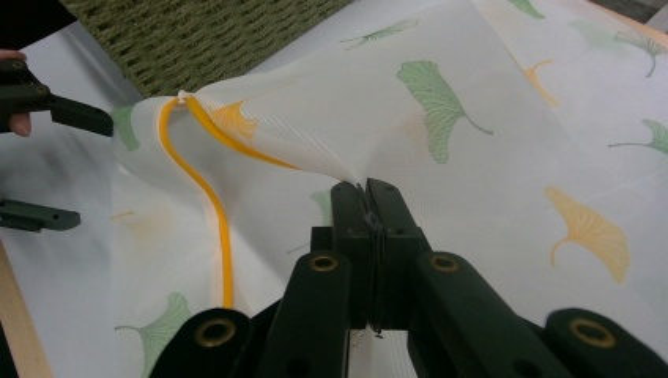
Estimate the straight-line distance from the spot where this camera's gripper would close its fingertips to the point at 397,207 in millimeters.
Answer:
21

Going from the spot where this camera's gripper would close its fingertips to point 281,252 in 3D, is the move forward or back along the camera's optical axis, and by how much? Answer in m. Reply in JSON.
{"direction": "forward", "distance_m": 0.127}

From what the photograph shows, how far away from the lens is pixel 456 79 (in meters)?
0.292

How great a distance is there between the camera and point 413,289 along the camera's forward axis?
74mm

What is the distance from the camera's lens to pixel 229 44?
30.1cm

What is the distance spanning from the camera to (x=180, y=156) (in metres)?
0.265

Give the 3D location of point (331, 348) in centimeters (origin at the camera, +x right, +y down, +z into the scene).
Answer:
(0.0, 2.4, 5.2)

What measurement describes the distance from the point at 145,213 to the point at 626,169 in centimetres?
35.9

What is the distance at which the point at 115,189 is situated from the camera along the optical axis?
0.908 feet

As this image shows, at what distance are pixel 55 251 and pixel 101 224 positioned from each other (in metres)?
0.038

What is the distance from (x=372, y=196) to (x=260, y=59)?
272 mm

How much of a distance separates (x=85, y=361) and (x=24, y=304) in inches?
2.82

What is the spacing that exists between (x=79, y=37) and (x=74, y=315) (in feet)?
1.037

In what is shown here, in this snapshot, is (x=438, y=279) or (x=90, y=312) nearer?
(x=438, y=279)

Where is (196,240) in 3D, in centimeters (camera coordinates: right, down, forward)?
(-10.1, 3.8, 25.1)

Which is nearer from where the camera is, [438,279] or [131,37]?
[438,279]

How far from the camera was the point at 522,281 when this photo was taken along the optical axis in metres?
0.217

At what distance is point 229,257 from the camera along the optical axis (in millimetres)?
243

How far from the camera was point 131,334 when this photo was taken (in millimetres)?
223

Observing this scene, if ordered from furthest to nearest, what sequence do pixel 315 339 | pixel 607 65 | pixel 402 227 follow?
pixel 607 65
pixel 402 227
pixel 315 339

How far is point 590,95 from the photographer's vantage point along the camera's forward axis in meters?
0.276

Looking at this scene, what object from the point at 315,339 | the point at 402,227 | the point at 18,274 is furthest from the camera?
the point at 18,274

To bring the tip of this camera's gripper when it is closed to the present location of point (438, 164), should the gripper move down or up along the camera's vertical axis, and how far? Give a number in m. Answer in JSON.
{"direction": "up", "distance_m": 0.025}

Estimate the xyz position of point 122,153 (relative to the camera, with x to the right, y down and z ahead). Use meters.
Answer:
(-0.167, -0.028, 0.270)

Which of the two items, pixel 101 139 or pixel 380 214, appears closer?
pixel 380 214

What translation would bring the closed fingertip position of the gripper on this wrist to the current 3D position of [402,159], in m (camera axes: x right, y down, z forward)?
(0.043, -0.028, 0.142)
